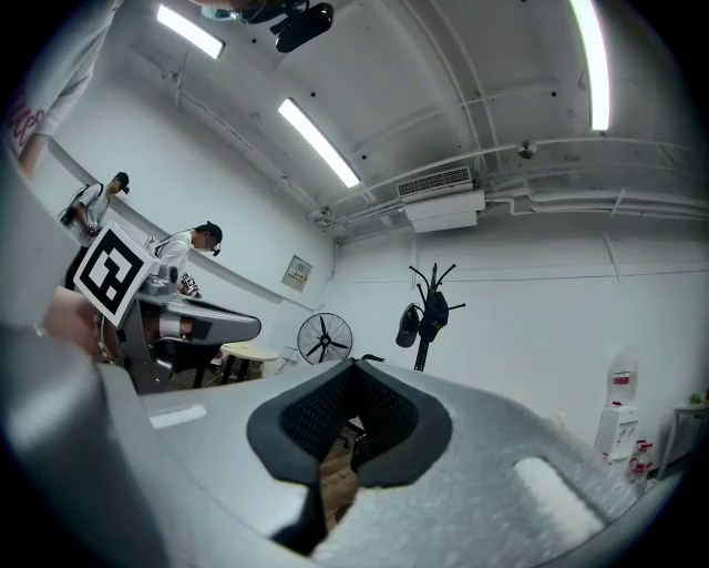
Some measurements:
Q1. closest to cam between the coat rack @ column 422, row 354 and pixel column 242, row 142? Answer in a sentence.
A1. Between the coat rack @ column 422, row 354 and pixel column 242, row 142, the one more in the foreground is the coat rack @ column 422, row 354.

Q2. closest to cam between pixel column 203, row 267 and pixel column 249, row 240? Answer in a sentence.
A2. Between pixel column 203, row 267 and pixel column 249, row 240, the one more in the foreground is pixel column 203, row 267.

Q3. closest to cam between pixel column 379, row 266 and pixel column 319, row 292? Answer in a sentence.
A3. Between pixel column 379, row 266 and pixel column 319, row 292, the one more in the foreground is pixel column 379, row 266.

Q4. How far is pixel column 322, row 334 from me, looking through this camera? Answer in a sentence.
A4. In this image, the depth of pixel column 322, row 334 is roughly 221 cm.

Q5. I need to know if pixel column 382, row 306 is closer than 110 cm to the camera. (Y/N)
A5. N.

Q6. I'd like to know the distance between the coat rack @ column 422, row 354 and pixel column 379, row 266. Answer in a sentence.
A6. The Euclidean distance from the coat rack @ column 422, row 354 to pixel column 379, row 266 measures 193 cm.

Q7. Length of the straight line joining pixel column 382, row 306 and pixel column 249, row 240? Answer in a sentence.
A7. The 3D distance between pixel column 382, row 306 and pixel column 249, row 240 comes to 214 cm.

